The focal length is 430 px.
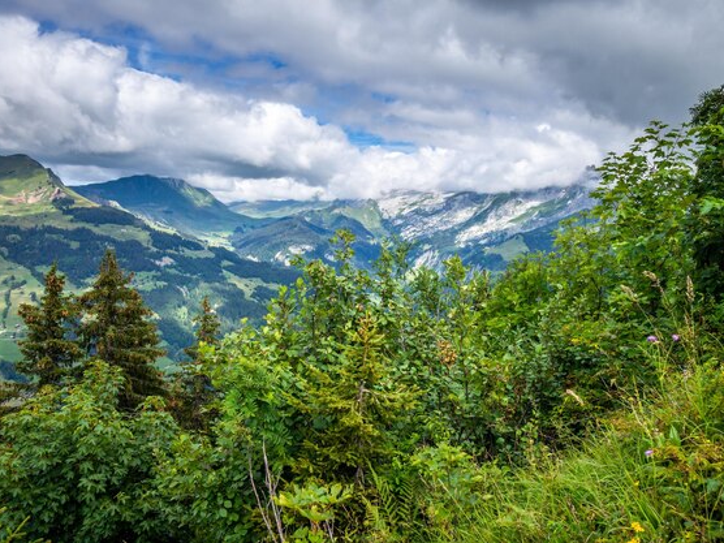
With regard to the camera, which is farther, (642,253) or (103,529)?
(103,529)

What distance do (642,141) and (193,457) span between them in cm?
1156

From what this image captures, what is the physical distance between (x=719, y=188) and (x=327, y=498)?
629 centimetres

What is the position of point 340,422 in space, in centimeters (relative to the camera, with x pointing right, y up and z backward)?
(-22, -155, -436)

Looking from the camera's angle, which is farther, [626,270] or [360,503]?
[626,270]

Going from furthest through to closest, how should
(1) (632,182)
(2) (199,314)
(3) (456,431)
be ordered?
(2) (199,314) > (1) (632,182) > (3) (456,431)

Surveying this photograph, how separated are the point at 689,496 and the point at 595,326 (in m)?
3.98

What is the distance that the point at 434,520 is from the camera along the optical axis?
3.83m

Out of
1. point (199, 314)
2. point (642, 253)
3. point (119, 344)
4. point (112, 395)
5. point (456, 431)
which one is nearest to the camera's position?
point (456, 431)

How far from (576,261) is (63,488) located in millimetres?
13936

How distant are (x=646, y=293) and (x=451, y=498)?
17.5 feet

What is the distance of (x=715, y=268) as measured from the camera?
5583 millimetres

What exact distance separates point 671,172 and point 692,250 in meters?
4.12

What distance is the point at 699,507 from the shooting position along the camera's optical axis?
277 cm

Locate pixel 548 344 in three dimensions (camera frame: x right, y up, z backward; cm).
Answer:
(297, -116, -675)

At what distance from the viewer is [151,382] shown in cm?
3460

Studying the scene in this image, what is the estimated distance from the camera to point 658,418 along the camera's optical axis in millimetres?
3781

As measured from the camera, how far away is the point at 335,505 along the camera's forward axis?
4406 millimetres

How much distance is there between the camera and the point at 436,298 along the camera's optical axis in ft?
29.1

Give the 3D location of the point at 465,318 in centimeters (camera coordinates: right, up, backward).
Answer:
(182, -82, -746)

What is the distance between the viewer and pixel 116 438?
37.5ft

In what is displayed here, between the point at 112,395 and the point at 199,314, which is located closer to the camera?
the point at 112,395

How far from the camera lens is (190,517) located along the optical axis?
641 cm
